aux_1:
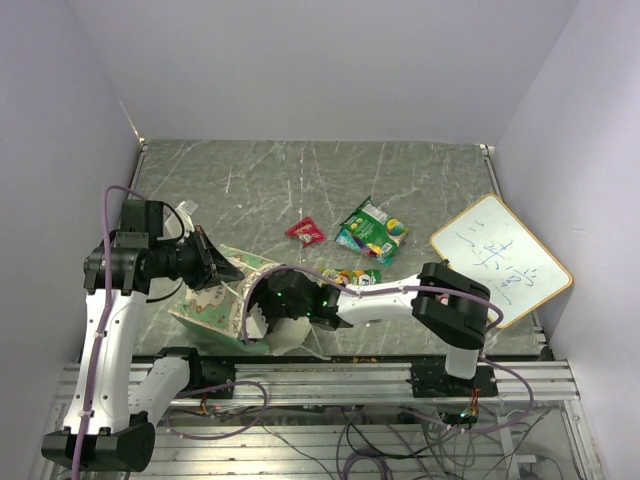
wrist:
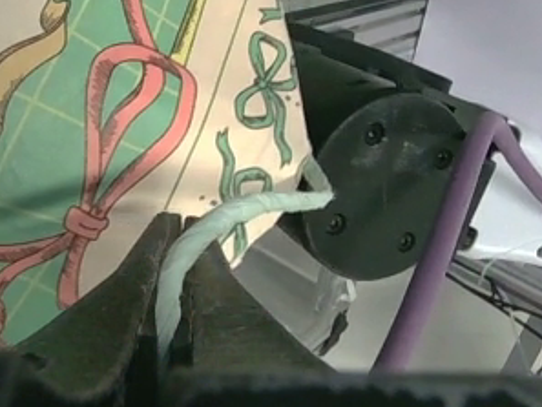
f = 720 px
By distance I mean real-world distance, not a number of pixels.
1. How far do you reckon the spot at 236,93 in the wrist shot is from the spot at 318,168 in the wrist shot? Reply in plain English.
They're about 0.03 metres apart.
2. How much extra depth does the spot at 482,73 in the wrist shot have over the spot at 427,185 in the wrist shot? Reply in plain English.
The spot at 482,73 in the wrist shot is 0.66 metres farther back.
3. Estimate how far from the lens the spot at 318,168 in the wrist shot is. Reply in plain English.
The spot at 318,168 in the wrist shot sits about 0.19 metres away.
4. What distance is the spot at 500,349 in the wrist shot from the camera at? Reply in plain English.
It's roughly 0.96 metres from the lens.
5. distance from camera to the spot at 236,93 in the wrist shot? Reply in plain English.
0.18 metres from the camera.
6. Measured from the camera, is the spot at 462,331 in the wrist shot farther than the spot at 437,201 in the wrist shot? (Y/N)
Y
